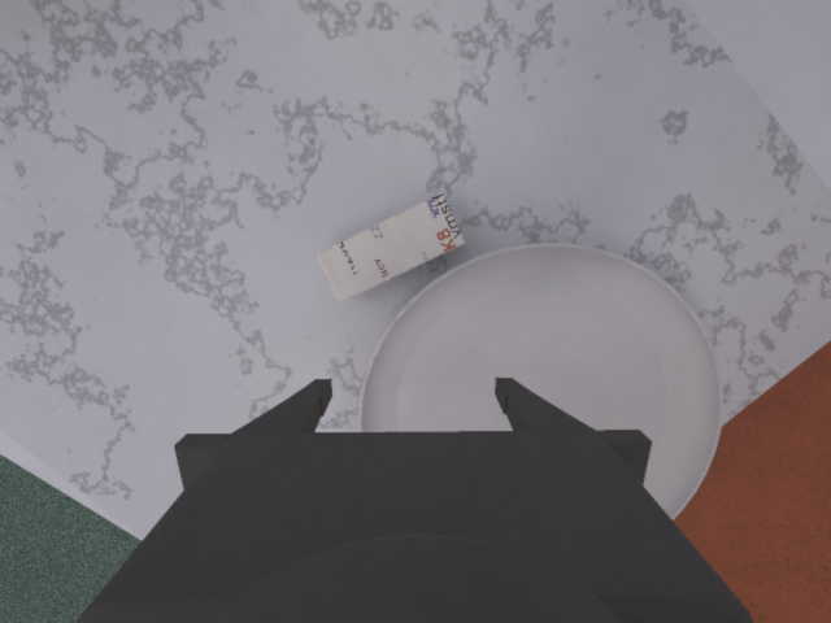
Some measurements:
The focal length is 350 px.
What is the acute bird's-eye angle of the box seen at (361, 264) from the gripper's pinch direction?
25 degrees.
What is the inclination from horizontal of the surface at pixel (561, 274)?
20 degrees.
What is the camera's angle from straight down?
10 degrees.
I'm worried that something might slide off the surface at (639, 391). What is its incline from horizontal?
0 degrees.
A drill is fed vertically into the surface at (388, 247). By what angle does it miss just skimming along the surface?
90 degrees.
